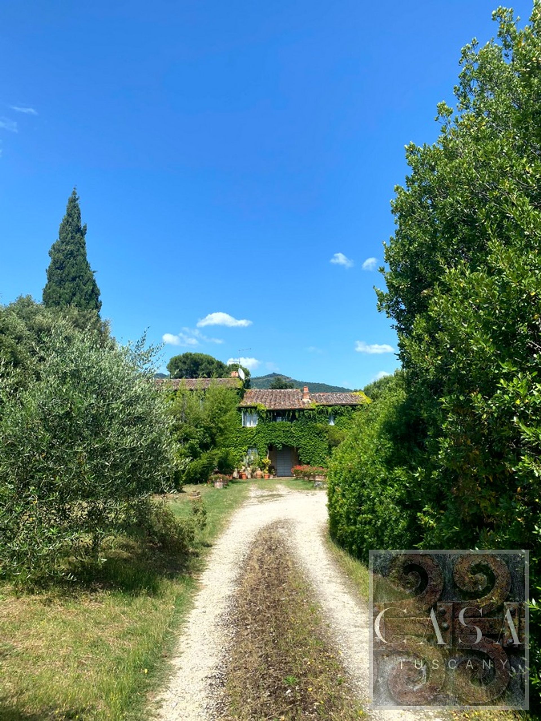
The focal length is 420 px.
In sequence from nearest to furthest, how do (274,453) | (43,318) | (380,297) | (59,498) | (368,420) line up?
(59,498) < (380,297) < (368,420) < (43,318) < (274,453)

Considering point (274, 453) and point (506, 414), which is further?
point (274, 453)

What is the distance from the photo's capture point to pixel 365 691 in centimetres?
524

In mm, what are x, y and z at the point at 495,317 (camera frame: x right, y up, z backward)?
(2660, 505, -4938)

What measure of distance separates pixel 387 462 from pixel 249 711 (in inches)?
235

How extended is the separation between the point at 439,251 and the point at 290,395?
34244mm

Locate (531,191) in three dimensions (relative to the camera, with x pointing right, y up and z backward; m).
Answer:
(4.01, 2.60, -6.41)

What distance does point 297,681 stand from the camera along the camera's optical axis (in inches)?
213

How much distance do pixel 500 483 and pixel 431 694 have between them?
2762mm

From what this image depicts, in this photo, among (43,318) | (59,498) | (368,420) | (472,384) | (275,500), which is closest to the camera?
(472,384)

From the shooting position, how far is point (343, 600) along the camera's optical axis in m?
8.47

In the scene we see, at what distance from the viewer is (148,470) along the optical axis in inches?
358

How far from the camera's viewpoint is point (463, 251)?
8.37 m

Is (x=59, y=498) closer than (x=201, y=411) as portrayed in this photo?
Yes

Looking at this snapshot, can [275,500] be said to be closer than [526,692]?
No

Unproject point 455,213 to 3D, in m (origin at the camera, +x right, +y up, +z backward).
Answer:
(3.61, 2.87, -8.14)

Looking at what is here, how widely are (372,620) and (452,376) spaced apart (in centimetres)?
476

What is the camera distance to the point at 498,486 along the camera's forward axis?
16.3ft

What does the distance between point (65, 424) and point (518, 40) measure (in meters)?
10.8

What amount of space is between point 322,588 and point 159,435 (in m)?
4.94

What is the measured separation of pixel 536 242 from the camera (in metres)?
5.05

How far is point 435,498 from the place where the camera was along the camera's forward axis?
23.2 feet

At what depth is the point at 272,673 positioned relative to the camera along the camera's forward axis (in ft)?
18.5
